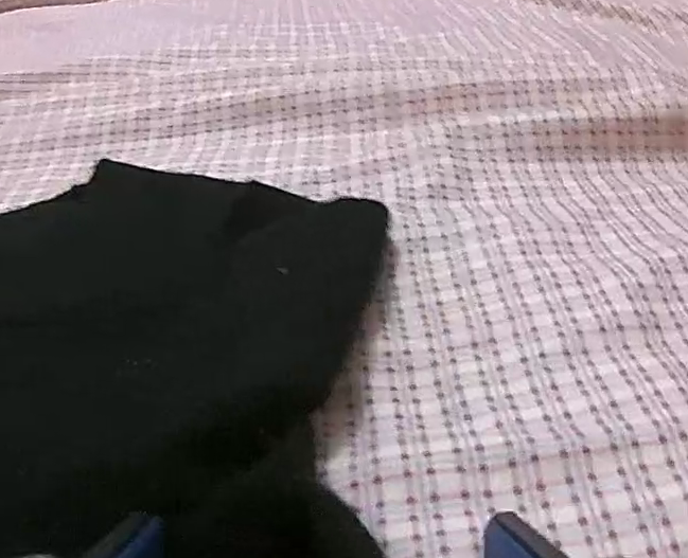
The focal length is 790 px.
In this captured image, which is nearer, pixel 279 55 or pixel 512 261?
pixel 512 261

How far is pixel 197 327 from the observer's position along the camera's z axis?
226mm

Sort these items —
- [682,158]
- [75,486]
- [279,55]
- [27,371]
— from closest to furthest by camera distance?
[75,486], [27,371], [682,158], [279,55]

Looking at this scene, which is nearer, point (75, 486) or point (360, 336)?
point (75, 486)

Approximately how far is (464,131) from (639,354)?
166 mm

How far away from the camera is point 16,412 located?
0.601ft

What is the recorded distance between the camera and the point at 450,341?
0.734 ft

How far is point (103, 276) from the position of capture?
10.30 inches

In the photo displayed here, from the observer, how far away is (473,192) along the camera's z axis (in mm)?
309

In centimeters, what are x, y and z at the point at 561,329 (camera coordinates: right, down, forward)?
(6.4, 1.4, 22.4)

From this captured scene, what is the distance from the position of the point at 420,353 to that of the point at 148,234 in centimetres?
12.1

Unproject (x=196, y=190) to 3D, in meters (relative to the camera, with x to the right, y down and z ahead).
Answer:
(-0.059, -0.037, 0.314)

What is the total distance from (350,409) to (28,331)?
0.10 metres

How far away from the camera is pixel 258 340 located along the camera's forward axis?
0.22 m

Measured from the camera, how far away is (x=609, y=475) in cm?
17.3

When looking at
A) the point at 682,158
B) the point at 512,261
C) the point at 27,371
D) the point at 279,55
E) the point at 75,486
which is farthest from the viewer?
the point at 279,55

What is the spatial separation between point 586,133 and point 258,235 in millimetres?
160

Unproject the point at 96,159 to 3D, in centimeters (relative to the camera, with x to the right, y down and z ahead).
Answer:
(-12.3, -6.2, 37.9)

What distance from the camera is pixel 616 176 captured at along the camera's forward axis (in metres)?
0.32

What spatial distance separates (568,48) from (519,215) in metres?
0.23

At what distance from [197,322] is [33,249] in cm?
9.6

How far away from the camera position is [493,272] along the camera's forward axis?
0.833 ft

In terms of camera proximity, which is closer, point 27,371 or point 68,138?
point 27,371
